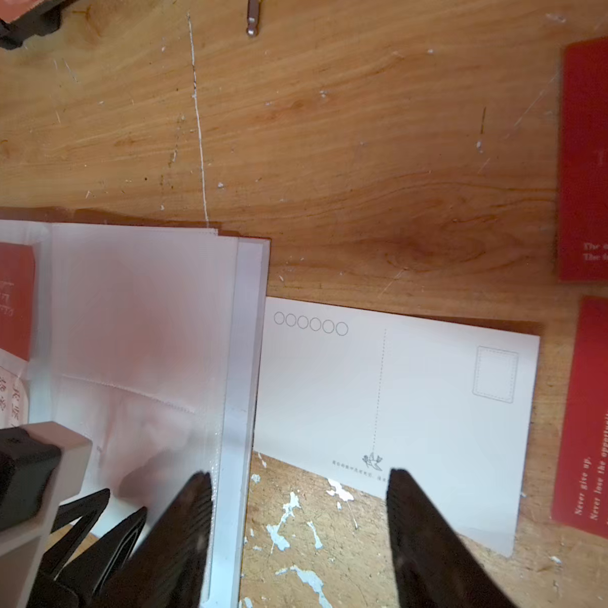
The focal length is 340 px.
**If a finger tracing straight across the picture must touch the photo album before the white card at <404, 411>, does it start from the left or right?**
left

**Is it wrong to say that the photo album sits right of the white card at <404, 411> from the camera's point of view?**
yes

